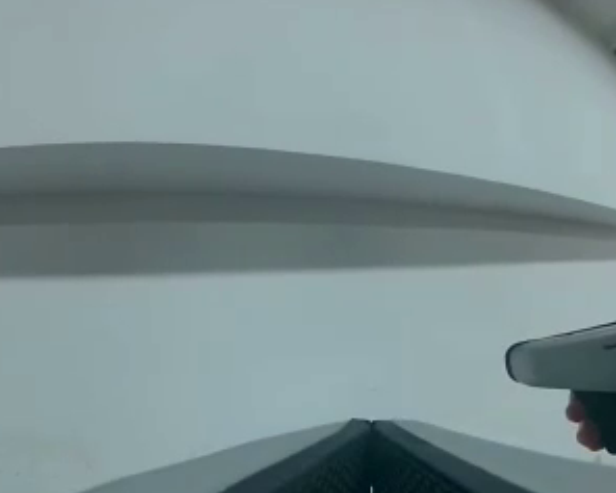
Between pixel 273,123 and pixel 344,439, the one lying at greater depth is pixel 273,123.
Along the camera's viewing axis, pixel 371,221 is 0.649 m out.
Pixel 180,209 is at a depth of 0.556 m.
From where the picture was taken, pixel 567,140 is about 0.767 m away.
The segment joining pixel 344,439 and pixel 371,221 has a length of 0.586 m.
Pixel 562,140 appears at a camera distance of 0.756 m.
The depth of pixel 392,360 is 0.573 m.
